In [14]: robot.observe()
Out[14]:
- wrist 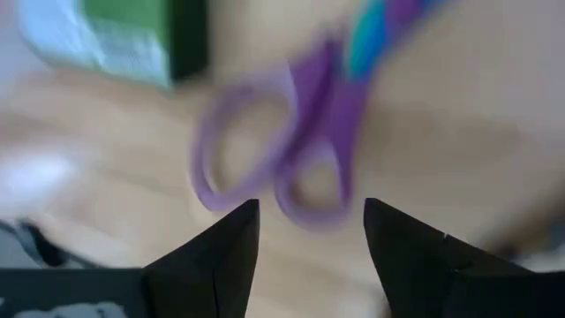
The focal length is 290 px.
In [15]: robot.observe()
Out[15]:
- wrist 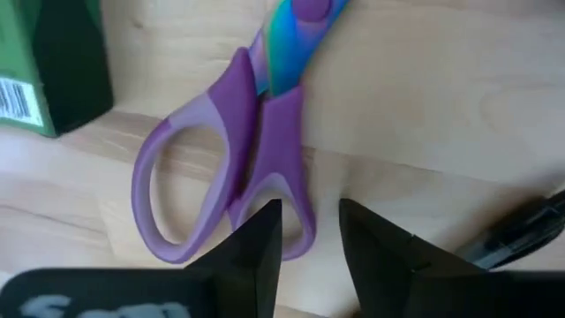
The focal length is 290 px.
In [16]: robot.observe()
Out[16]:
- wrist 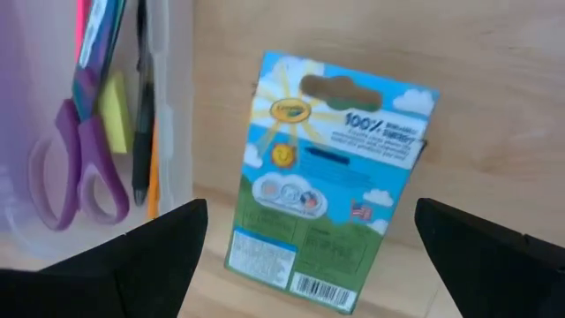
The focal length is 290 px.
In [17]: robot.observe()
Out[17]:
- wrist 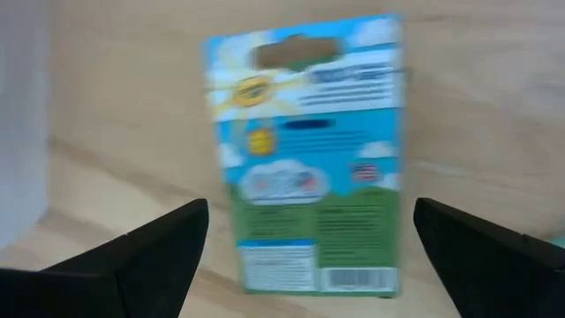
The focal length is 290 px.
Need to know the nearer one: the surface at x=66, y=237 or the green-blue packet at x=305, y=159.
green-blue packet at x=305, y=159
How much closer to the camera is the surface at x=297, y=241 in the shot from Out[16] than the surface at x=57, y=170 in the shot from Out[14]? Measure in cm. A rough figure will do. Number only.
9
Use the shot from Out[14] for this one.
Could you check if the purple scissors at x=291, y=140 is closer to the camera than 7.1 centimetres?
No
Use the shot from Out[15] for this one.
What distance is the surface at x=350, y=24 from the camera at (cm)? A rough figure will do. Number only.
8
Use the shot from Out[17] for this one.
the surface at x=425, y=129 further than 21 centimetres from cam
No
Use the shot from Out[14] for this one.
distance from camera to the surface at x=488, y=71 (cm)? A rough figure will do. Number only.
9
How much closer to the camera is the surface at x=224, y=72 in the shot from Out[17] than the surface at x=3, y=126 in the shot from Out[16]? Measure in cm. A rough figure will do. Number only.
7
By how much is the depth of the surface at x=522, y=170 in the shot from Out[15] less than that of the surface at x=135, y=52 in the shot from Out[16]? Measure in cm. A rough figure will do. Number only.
7
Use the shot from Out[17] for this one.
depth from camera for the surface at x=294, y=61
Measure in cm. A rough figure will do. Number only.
10
